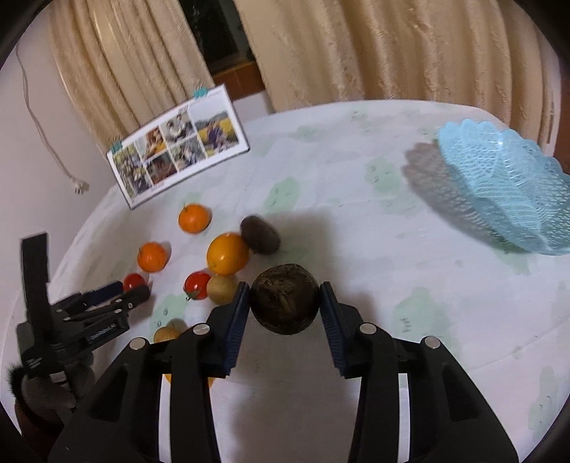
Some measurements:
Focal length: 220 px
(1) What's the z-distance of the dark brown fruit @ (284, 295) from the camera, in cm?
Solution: I'd estimate 11.0 cm.
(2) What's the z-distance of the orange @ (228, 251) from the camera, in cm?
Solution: I'd estimate 18.0 cm.
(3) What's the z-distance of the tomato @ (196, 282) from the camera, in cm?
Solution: I'd estimate 17.7 cm.
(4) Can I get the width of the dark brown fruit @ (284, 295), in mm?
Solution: My estimate is 39 mm.
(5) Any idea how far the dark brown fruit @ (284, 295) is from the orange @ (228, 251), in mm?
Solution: It comes to 86 mm.
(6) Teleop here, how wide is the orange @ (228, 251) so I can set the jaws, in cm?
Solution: It's about 3.8 cm across.
